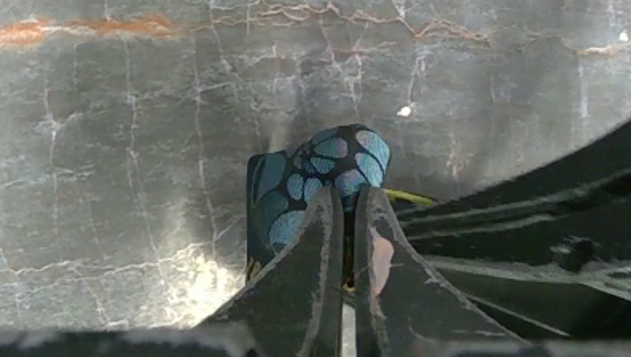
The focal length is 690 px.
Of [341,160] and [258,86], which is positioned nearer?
[341,160]

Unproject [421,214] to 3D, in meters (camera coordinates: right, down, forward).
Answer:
(0.028, 0.009, 0.182)

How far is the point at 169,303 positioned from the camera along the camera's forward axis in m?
0.204

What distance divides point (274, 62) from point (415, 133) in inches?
2.17

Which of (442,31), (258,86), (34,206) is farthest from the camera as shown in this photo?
(442,31)

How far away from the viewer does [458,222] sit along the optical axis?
174 millimetres

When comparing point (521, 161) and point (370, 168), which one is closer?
point (370, 168)

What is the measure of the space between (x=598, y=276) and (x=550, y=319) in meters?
0.029

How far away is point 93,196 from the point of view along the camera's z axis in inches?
7.54

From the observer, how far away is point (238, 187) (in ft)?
0.682

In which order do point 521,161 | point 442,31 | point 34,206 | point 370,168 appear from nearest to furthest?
1. point 370,168
2. point 34,206
3. point 442,31
4. point 521,161

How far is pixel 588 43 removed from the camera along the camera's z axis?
25.8cm

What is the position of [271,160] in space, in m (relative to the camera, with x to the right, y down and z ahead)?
(-0.010, -0.005, 0.170)

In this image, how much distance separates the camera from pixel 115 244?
0.196m

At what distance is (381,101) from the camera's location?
0.224 m

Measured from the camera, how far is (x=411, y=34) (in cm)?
22.6

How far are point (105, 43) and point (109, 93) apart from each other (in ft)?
0.044

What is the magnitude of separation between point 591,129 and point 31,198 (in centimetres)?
20.0

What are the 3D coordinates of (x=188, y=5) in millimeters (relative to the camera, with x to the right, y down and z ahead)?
(-36, -49, 195)

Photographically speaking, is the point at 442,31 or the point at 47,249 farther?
the point at 442,31

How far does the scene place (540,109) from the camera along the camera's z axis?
252 millimetres

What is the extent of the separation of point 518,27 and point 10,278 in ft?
0.597

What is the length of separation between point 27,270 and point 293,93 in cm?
8.8
